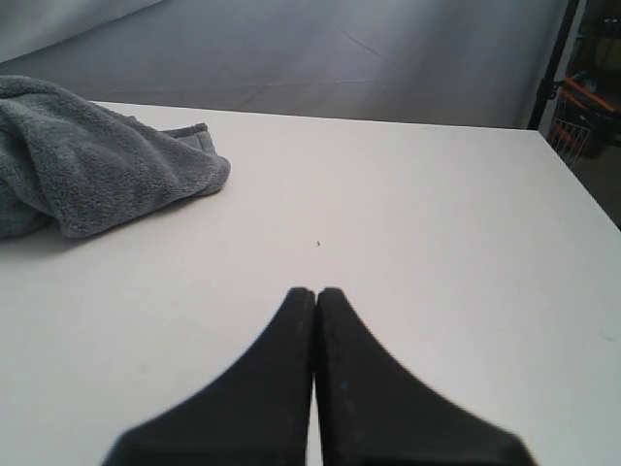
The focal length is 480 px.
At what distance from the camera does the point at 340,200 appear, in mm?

498 mm.

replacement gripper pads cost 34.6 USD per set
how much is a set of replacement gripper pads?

A set costs 34.6 USD.

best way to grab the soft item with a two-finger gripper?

Pinch a raised fold, then lift slowly.

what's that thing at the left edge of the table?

It's a crumpled dark grey cloth, probably a towel.

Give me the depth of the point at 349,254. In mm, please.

425 mm.

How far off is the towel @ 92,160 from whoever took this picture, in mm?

398 mm.

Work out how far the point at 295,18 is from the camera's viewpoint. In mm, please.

1031 mm.

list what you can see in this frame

A white tabletop, a grey cloth, dark gripper fingers, a grey panel behind the table and some blurry clutter at the top right.

